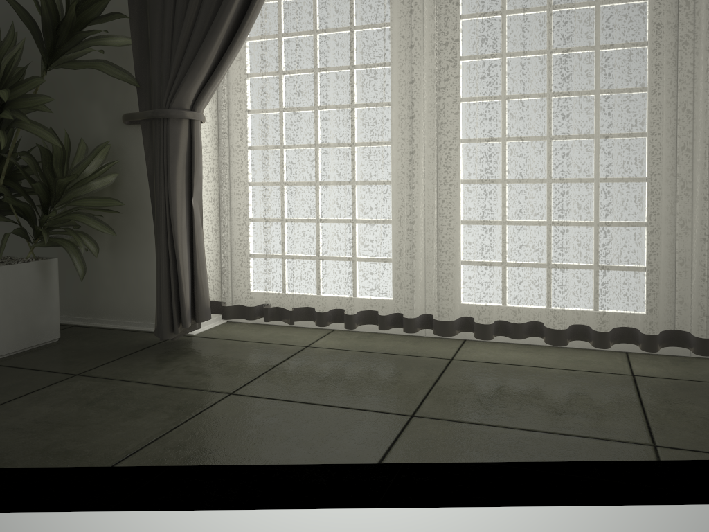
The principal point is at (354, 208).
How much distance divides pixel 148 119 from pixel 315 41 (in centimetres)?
78

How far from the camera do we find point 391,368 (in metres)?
2.16

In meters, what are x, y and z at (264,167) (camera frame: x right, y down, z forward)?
(-0.36, -0.16, 2.46)

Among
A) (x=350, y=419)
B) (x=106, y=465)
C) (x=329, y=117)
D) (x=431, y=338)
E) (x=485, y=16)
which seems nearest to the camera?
(x=106, y=465)

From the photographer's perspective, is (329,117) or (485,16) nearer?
(485,16)

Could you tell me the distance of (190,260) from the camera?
238 centimetres

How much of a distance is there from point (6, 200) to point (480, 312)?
183 cm

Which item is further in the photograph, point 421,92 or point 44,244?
point 44,244

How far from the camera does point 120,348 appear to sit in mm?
2465

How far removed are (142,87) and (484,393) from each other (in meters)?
1.79

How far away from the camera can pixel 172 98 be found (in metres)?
2.32

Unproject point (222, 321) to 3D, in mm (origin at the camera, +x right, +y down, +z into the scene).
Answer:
(-628, 540, 2909)

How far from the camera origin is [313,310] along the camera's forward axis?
247 cm

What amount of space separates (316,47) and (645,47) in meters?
1.16

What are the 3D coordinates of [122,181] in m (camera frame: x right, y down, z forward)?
(-1.07, -0.12, 2.81)

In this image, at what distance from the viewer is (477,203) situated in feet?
7.14

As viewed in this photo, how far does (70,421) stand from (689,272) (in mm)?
1959

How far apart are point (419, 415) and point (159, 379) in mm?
913

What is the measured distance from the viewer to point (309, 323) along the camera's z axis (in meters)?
2.78

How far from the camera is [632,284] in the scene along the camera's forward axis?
208 cm

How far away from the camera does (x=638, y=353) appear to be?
2.32 metres

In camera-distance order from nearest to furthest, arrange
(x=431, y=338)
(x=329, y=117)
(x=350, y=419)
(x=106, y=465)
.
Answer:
(x=106, y=465)
(x=350, y=419)
(x=329, y=117)
(x=431, y=338)
